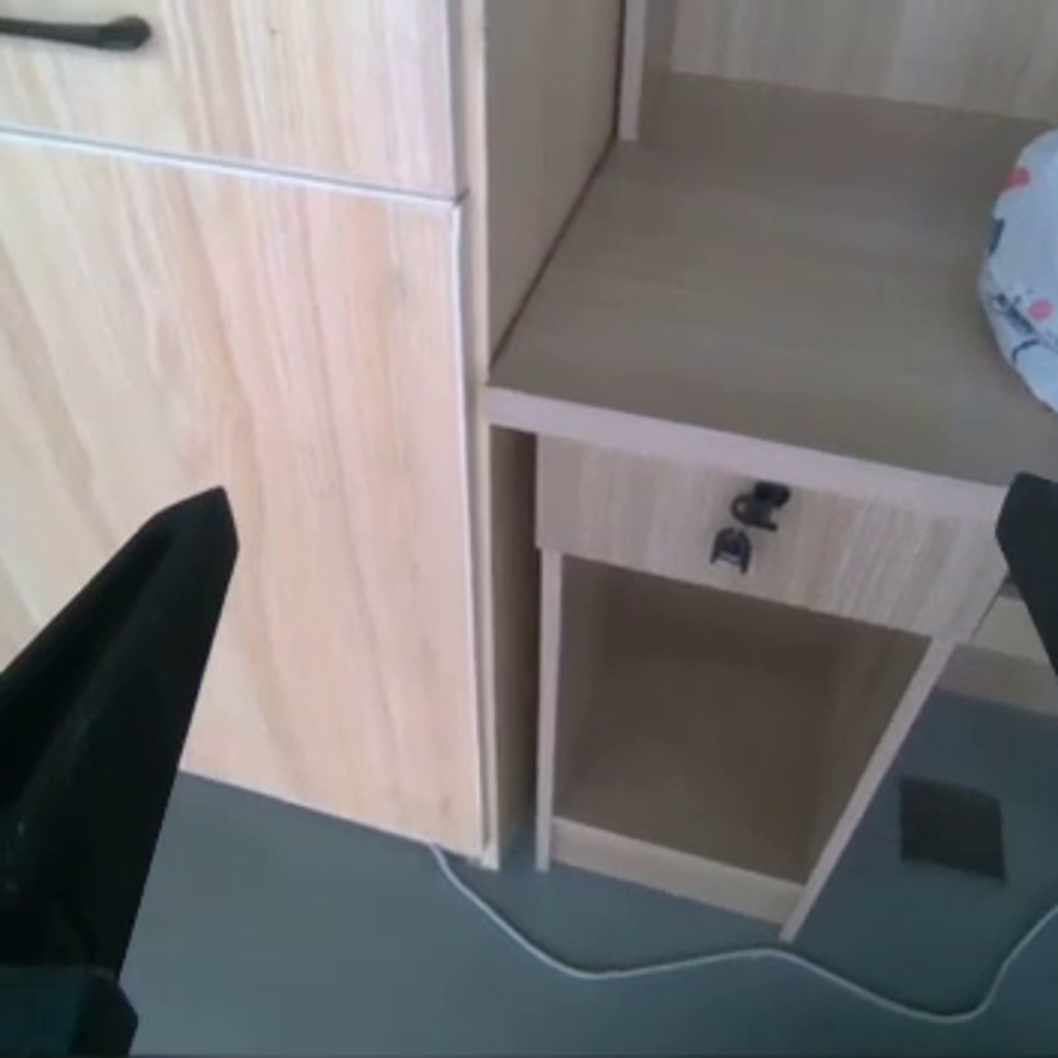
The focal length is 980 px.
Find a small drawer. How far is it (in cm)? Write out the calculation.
Position in the image: (885, 564)
Edges: (539, 499), (999, 585)
Size in pixels = √((999 - 539)² + (585 - 499)²) = 468 px
Physical size ≈ 28.6 cm
Depth = focal length · physical size / size in pixels = 980 · 28.6 / 468 = 59.9 cm
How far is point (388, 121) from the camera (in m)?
0.474
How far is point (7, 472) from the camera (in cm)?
76.8
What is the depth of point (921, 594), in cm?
61.2
